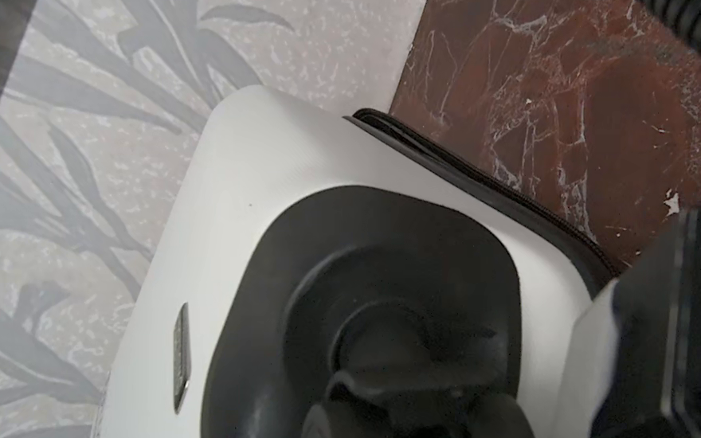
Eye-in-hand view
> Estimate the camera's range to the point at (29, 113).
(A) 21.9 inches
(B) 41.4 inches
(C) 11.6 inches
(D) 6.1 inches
(A)
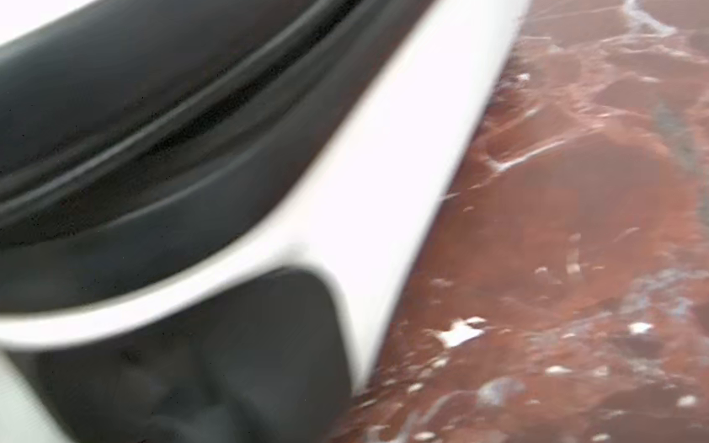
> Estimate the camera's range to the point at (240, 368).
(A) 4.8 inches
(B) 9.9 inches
(A)
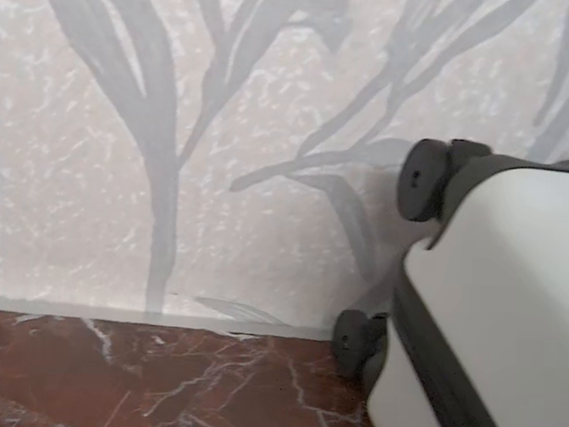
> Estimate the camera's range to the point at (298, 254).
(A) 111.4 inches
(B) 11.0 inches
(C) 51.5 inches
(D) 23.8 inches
(D)
